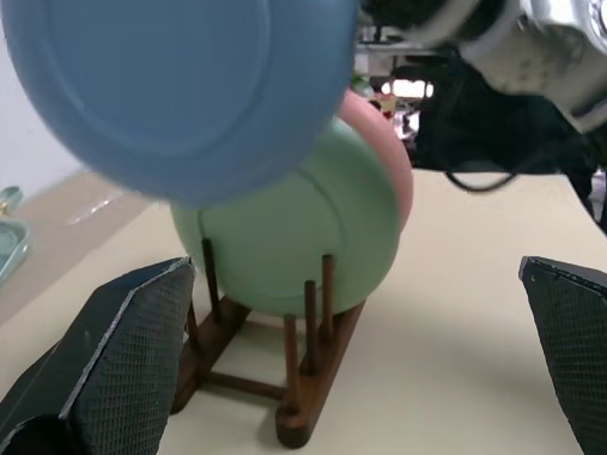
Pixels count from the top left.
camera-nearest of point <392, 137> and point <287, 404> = Point <287, 404>.
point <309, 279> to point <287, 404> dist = 9.3 cm.
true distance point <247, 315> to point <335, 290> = 10.5 cm.
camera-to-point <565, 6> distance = 24.4 cm.
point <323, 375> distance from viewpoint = 33.9 cm.
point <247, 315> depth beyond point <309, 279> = 6.4 cm.
